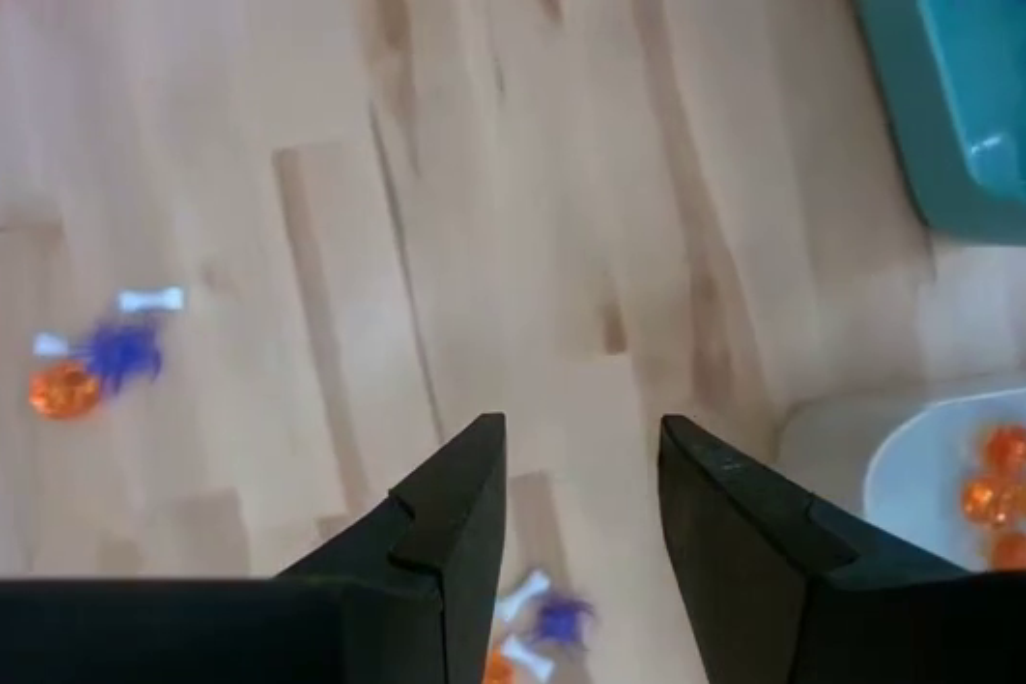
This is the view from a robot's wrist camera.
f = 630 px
- More than 1.4 centimeters wide: is that true of the orange trinket seen at x=64, y=389? True or false?
- true
- Measure the bone seen at x=536, y=586 to the orange trinket seen at x=64, y=389, straight line. Roughly is fine.
- I get 21 centimeters.
